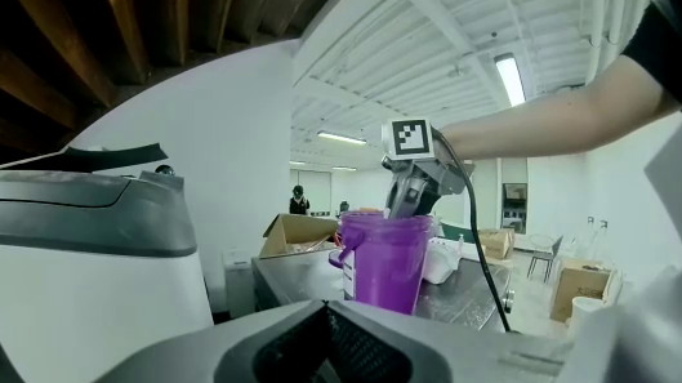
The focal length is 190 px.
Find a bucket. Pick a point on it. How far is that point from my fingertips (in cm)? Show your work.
Where the fingertips would meet: pixel (334, 294), depth ≈ 11.0 cm
Bucket: pixel (380, 261), depth ≈ 26.9 cm
Ahead = object depth − fingertip depth = 26.9 − 11.0 = 15.9 cm
Right of the fingertips ≈ 7.8 cm
Down from the fingertips ≈ 2.7 cm
Distance = √(ahead² + right² + down²) = √(15.9² + 7.8² + 2.7²) = 17.9 cm
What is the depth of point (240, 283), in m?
0.95
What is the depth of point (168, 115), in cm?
102.5
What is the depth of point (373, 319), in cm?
8.3
